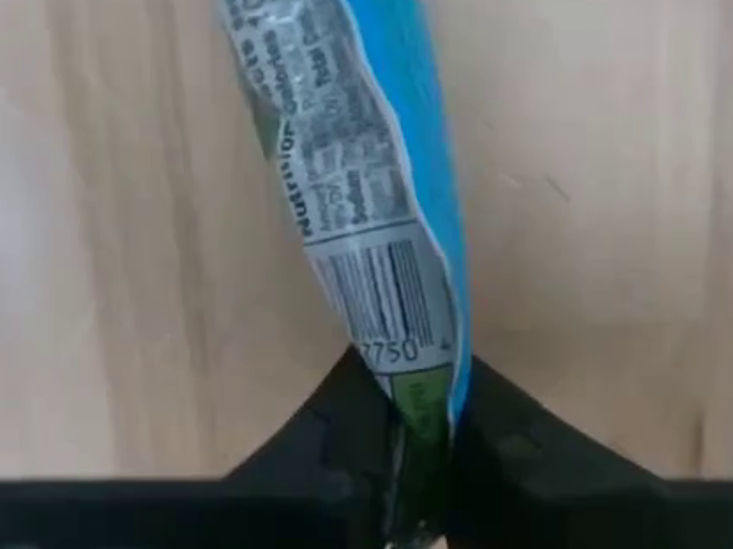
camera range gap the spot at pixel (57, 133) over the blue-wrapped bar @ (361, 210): 0.036 m
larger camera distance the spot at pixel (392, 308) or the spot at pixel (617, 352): the spot at pixel (617, 352)
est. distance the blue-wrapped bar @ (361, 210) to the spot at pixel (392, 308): 0.013 m
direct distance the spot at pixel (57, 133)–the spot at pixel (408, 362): 0.082 m
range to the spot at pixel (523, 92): 0.095 m
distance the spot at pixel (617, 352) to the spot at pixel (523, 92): 0.048 m
